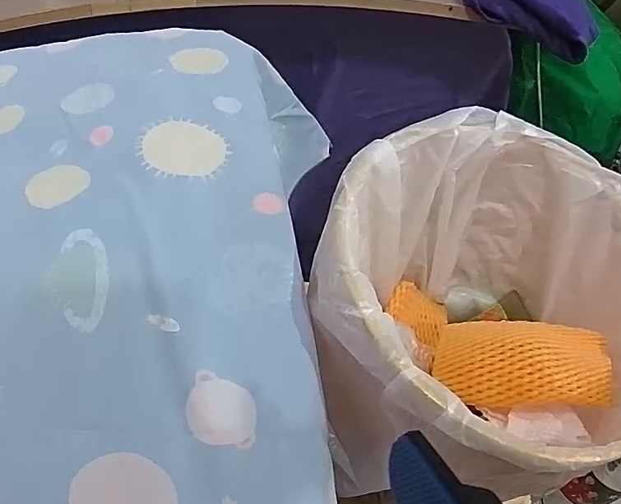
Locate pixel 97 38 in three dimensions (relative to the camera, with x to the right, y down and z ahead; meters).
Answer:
(-0.209, -0.229, 0.462)

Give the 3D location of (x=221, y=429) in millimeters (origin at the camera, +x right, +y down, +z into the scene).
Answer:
(-39, 82, 222)

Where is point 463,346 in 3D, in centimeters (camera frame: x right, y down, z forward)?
(11.0, 6.3, 34.3)

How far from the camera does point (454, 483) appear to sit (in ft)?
0.295

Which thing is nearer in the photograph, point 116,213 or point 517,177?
point 116,213

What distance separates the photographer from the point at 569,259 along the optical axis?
0.369 meters

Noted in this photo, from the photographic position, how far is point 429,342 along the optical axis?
1.379 ft

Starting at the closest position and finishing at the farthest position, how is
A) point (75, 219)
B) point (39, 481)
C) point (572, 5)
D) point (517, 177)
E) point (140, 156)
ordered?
point (39, 481) < point (75, 219) < point (140, 156) < point (517, 177) < point (572, 5)

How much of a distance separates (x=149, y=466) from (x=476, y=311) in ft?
1.120

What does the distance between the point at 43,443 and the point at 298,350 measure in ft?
0.445

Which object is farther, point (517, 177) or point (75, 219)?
point (517, 177)

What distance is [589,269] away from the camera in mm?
359

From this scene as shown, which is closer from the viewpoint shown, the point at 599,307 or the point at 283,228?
the point at 283,228

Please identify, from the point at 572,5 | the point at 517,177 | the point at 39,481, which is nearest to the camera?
the point at 39,481

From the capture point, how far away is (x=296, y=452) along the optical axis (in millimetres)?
222

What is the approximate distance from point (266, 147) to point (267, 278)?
0.399ft

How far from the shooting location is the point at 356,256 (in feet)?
0.874

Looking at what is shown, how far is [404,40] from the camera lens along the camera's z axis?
2.118ft

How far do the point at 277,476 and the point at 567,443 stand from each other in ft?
0.682

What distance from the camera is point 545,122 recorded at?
2.429ft

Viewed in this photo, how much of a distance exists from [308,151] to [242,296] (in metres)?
0.336

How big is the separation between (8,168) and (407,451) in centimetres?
33.9

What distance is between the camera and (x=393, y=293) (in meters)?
0.430
